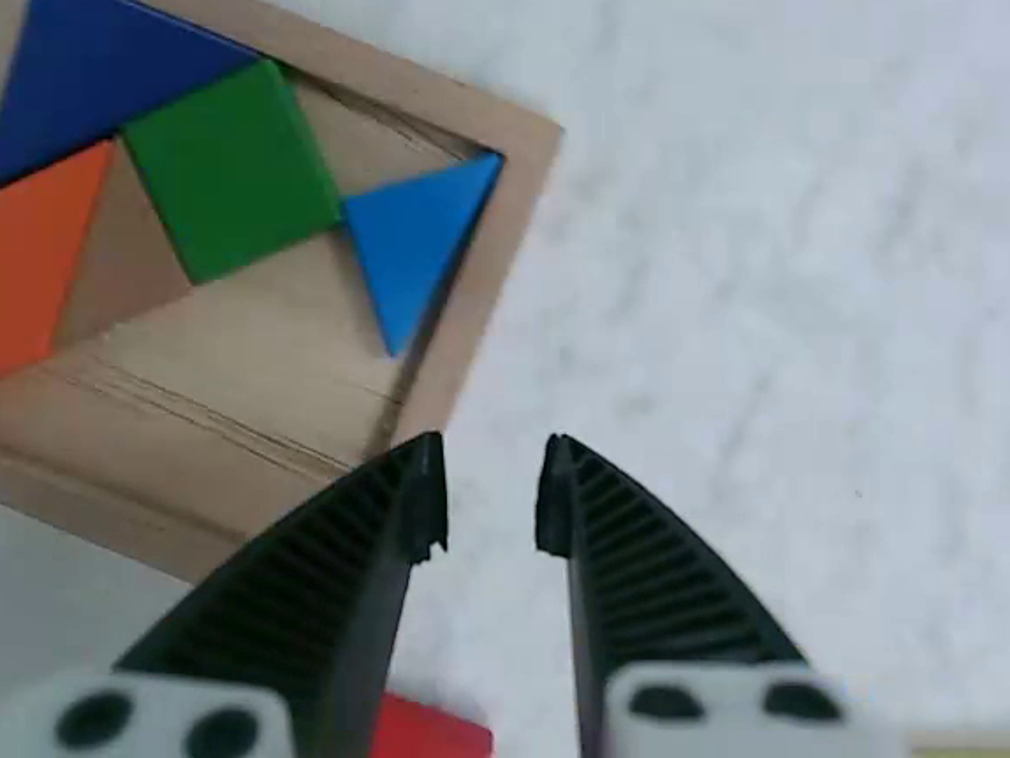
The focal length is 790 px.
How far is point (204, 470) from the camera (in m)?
0.178
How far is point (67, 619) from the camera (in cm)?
18.5
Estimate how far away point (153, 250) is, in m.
0.167
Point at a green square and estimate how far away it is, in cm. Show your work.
Location: (234, 173)
Edge pixels: (197, 90), (271, 251)
Apparent span = √((271 − 197)² + (251 − 90)²) = 177 px
Real span ≈ 3.5 cm
Depth = focal length × real span / apparent span = 790 × 3.5 / 177 = 15.6 cm
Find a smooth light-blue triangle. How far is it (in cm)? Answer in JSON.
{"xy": [410, 225], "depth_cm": 16.6}
